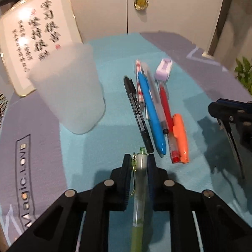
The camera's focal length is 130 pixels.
Q1. Distance of the orange highlighter @ (179,136) from the lens? Reply in plain English.
A1. Somewhere near 14.4 centimetres.

Q2. In this picture, how far from the camera is the spot at (111,225)? Reply in plain English.
A2. 10.5 centimetres.

Q3. What's the camera depth reading for the spot at (216,46)? Reply in plain English.
A3. That's 58.0 centimetres.

Q4. Which has the larger depth value, the purple-white correction tape @ (164,69) or the green pen @ (138,200)? Reply in plain English.
A4. I think the purple-white correction tape.

Q5. Tell me if the frosted plastic cup @ (70,90) is beyond 20 centimetres from the camera. Return a boolean.
A5. False

Q6. How far from the camera would you say the spot at (135,164) is? Reply in plain English.
A6. 11.8 centimetres from the camera.

